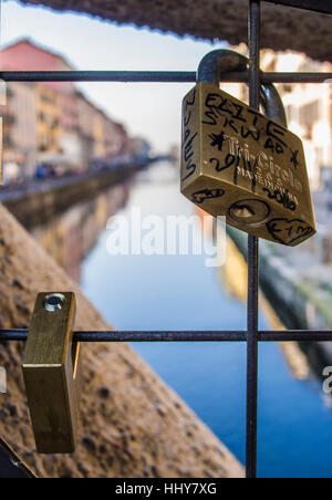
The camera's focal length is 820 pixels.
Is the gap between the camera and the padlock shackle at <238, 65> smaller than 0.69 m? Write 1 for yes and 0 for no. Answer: 1
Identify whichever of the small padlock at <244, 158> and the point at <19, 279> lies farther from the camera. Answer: the point at <19, 279>
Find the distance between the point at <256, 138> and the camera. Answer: approximately 0.283 m
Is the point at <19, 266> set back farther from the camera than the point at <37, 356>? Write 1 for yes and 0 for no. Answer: 1
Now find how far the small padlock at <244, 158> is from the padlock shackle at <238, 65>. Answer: approximately 0.035 m
